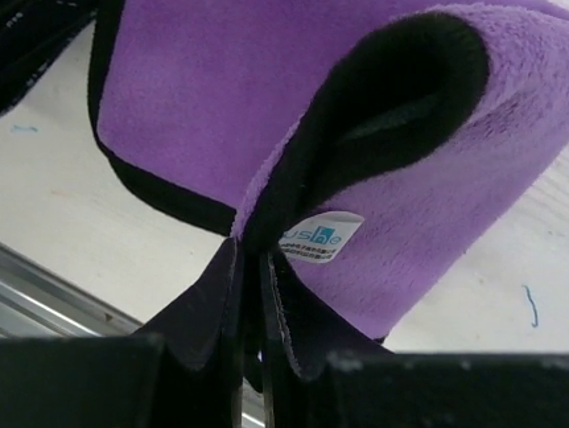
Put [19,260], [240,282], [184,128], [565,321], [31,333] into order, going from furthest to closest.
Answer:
[31,333] > [19,260] > [565,321] > [184,128] > [240,282]

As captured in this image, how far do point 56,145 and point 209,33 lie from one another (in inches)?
4.37

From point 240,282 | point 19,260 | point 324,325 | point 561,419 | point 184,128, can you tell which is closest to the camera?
point 561,419

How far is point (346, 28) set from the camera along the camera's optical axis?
18.5cm

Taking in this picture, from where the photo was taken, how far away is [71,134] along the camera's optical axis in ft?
0.824

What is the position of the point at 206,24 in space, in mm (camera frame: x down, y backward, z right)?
(-73, -196, -30)

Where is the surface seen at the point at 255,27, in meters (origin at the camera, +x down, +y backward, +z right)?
(-0.071, -0.194, -0.011)

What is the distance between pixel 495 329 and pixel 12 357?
10.03 inches

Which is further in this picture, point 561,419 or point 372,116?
point 372,116

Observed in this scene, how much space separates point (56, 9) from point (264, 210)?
0.124 meters

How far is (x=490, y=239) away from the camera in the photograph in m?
0.231

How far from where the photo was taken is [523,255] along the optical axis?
0.761 feet

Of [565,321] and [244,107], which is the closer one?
[244,107]

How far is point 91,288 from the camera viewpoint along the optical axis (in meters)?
0.302

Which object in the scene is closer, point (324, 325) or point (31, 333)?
point (324, 325)

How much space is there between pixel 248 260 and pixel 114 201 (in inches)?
6.19

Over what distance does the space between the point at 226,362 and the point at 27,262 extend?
0.273 metres

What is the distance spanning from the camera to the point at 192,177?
0.236 meters

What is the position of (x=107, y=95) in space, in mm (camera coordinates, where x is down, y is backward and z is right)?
(-51, -217, -76)

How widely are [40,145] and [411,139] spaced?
0.693ft

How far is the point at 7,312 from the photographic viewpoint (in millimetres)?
326

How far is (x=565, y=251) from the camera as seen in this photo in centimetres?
22.7

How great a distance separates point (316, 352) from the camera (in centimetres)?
7.6
